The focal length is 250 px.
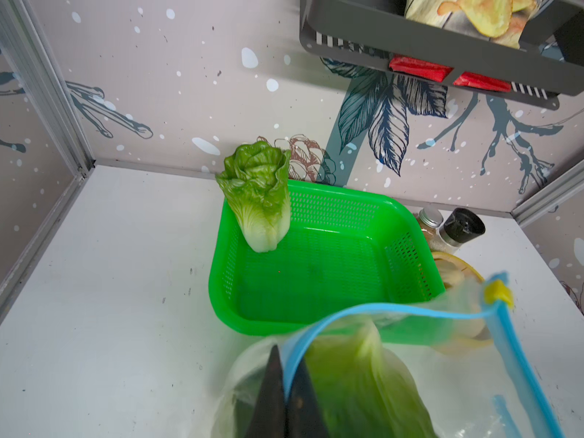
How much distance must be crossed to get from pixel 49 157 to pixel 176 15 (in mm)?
360

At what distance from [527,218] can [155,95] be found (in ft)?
3.475

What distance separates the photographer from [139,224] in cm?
45.9

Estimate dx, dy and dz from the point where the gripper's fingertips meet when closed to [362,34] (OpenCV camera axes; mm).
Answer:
(82, -239, 174)

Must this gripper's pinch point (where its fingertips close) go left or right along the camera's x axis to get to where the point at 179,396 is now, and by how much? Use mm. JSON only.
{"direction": "left", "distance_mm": 149}

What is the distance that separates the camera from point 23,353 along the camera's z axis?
1.035 ft

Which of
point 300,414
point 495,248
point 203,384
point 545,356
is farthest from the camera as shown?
point 495,248

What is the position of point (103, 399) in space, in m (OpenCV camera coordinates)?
(-0.245, 0.218, 0.311)

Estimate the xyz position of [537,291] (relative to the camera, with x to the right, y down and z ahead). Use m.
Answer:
(0.579, 0.159, 0.609)

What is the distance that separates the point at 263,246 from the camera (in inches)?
17.37

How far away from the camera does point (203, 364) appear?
1.179ft

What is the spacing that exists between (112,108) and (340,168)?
1.716 ft

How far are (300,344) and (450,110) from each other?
645 millimetres

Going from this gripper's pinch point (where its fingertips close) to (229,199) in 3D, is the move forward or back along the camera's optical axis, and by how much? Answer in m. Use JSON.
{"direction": "forward", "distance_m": 0.274}

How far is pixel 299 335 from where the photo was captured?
0.097 meters

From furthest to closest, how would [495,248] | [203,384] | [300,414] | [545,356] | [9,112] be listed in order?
[495,248] → [545,356] → [9,112] → [203,384] → [300,414]

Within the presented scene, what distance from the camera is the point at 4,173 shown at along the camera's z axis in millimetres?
376

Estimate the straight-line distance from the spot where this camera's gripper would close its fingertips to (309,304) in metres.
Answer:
0.366

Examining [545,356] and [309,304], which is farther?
[545,356]

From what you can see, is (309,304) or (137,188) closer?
(309,304)

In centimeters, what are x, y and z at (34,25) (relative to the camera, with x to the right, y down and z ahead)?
(-40.6, -28.6, 36.4)

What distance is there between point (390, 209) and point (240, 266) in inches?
12.58

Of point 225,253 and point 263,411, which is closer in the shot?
point 263,411

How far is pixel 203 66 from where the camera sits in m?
0.441

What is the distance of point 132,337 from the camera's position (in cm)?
35.6

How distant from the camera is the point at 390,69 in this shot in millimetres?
313

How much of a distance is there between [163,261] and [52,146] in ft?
1.061
